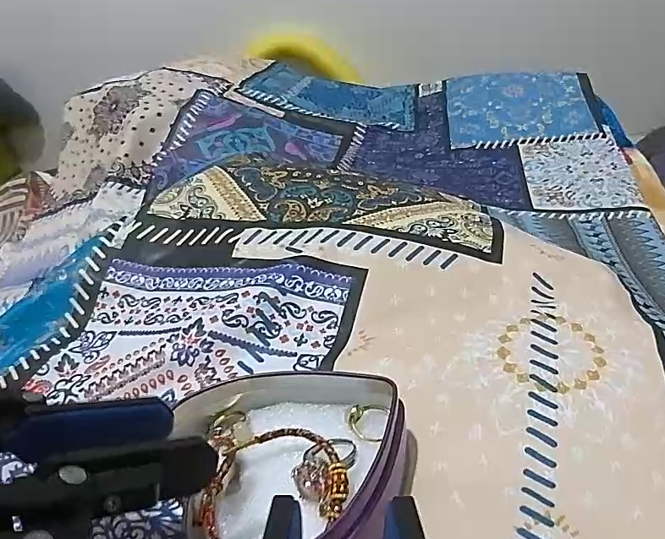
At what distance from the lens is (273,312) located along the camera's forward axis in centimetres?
28.2

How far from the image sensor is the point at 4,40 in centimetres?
139.0

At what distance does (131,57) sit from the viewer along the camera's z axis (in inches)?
55.85

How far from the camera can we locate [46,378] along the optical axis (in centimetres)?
26.4

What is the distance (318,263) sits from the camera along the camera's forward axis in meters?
0.30

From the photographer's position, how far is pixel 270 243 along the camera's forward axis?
0.32 meters

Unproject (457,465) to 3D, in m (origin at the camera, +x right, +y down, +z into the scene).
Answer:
(0.050, 0.076, 0.191)

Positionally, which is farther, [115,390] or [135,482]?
[115,390]

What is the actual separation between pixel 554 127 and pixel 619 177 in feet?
0.40

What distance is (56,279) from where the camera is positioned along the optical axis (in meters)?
0.32

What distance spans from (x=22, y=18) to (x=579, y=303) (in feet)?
5.86

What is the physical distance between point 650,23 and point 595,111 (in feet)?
2.84

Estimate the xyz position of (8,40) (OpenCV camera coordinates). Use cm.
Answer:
(-105.4, -83.5, 139.1)

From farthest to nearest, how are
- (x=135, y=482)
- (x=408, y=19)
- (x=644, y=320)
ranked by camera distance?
(x=408, y=19) → (x=644, y=320) → (x=135, y=482)

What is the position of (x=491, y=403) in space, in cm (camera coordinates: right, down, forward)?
(7.0, 5.6, 21.4)

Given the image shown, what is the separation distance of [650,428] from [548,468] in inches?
2.09

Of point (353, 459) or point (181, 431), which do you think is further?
point (181, 431)

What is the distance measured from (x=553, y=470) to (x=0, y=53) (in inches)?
75.98

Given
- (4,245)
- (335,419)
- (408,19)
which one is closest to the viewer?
(335,419)

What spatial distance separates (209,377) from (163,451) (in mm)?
131

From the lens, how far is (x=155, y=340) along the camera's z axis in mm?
272

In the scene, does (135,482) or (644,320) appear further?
(644,320)

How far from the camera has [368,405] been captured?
7.78 inches
